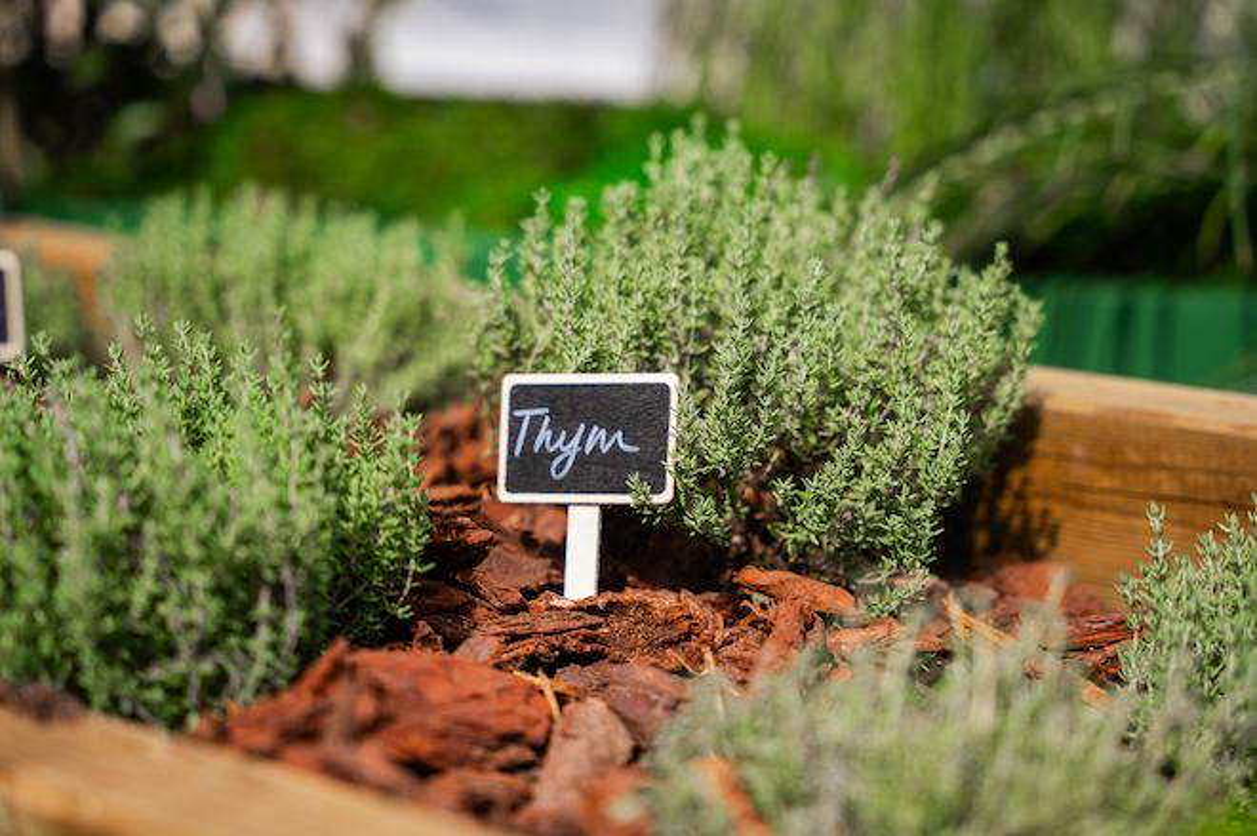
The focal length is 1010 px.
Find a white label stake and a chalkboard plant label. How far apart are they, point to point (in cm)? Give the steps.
White label stake: at (581, 551), depth: about 40.5 cm
Chalkboard plant label: at (585, 452), depth: about 39.5 cm
Offset in the image plane: about 4.0 cm
Depth offset = 40.5 - 39.5 = 1.0 cm
Distance = sqrt(offset in the image plane^2 + depth offset^2) = sqrt(4.0^2 + 1.0^2) = 4.1 cm
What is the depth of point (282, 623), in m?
0.320
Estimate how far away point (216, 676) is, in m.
0.321
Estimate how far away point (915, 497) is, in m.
0.382
